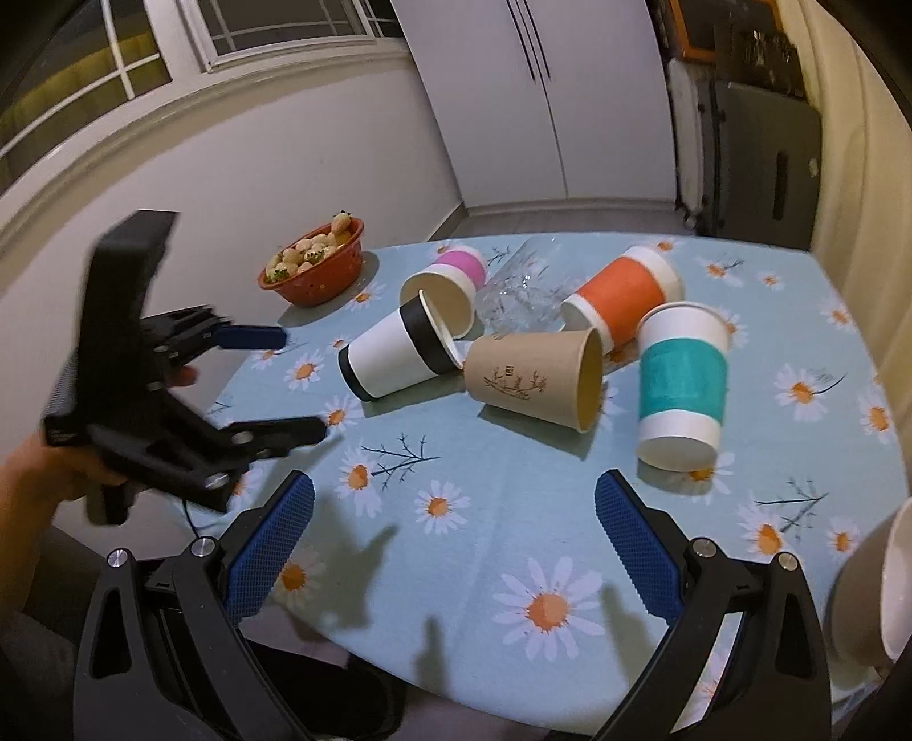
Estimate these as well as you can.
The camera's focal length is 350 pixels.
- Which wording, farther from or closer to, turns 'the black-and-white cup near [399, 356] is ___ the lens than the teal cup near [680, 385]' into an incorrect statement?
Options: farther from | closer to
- closer to
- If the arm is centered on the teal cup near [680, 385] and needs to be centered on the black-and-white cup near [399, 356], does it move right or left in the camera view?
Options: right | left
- left
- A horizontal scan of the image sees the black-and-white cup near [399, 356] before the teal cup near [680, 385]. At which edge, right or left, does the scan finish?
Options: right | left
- right
